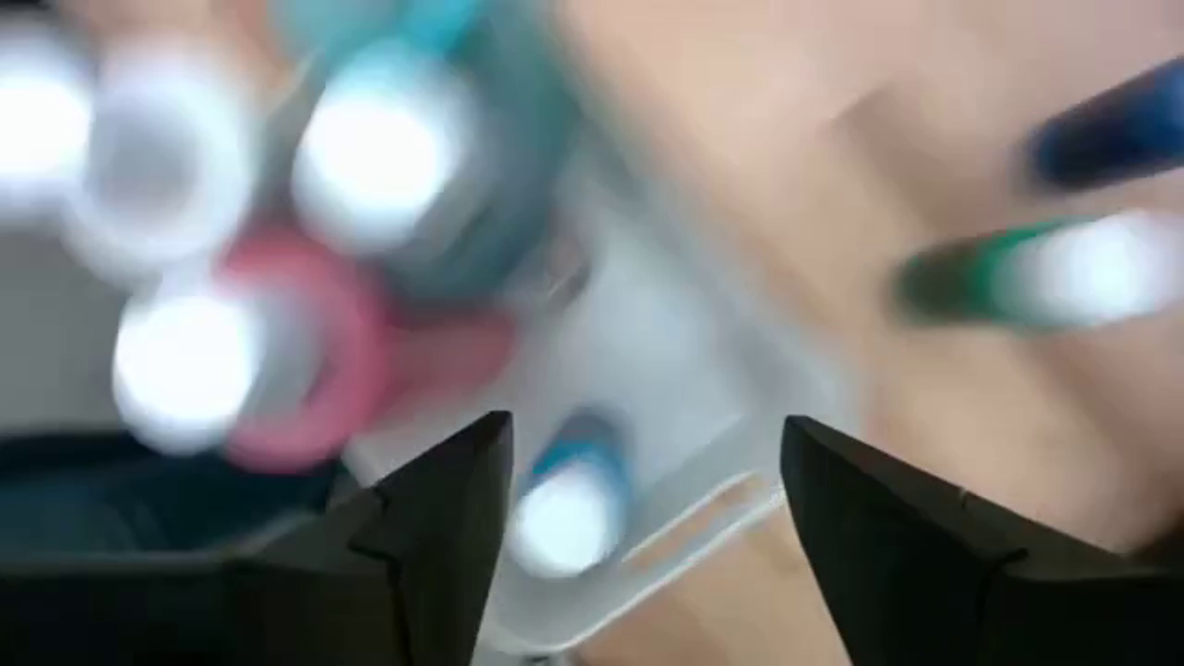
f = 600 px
Is the white tray or the white cap at 158,202 the nearer one?
white cap
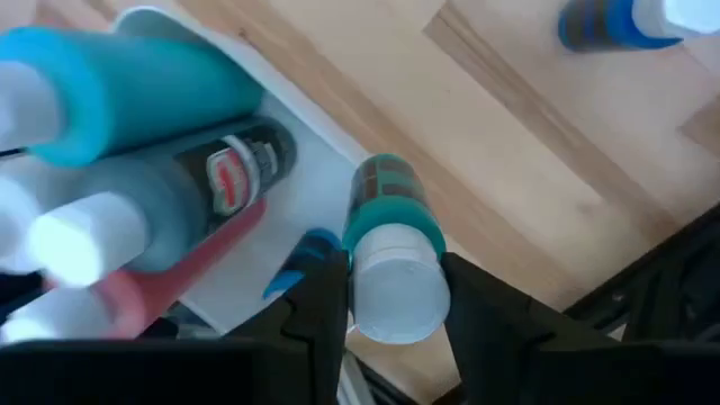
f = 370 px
Is the teal bottle at 108,93 or the white cap at 398,279 the nearer one?
white cap
